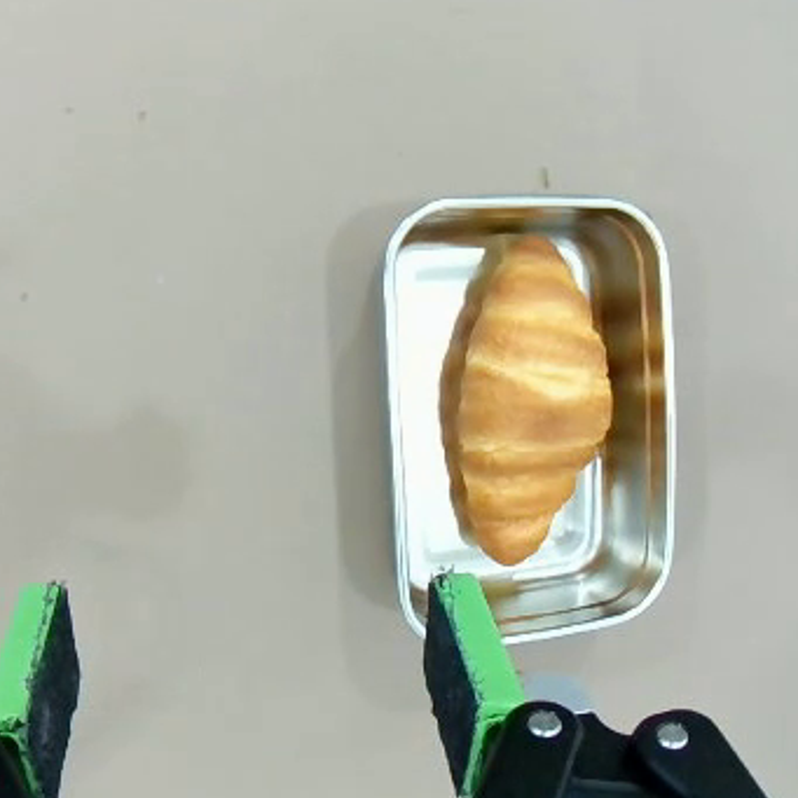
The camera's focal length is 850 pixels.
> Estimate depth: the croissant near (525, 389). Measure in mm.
About 345 mm.
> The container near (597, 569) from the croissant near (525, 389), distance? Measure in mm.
About 111 mm.
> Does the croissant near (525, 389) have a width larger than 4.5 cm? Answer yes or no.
Yes.
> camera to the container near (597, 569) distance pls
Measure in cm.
About 39.1 cm.
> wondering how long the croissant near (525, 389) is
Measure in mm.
About 133 mm.
